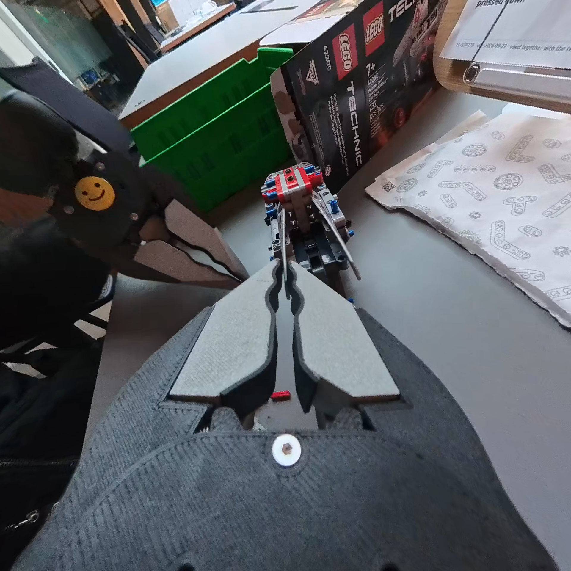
Range to pixel <15, 331>, in inches? Roughly is fine.
Approx. 13 in.
From the camera, how far is pixel <124, 29>, in inches? Roughly is fine.
Approx. 98 in.
Camera-to-pixel <308, 63> range, in inches? Roughly is fine.
Approx. 8 in.
Pick the nearer of pixel <61, 344> and pixel <395, 13>.
Pixel <395, 13>.
Estimate the distance from the camera to pixel <441, 118>. (in inches) Roughly is fine.
Approx. 12 in.
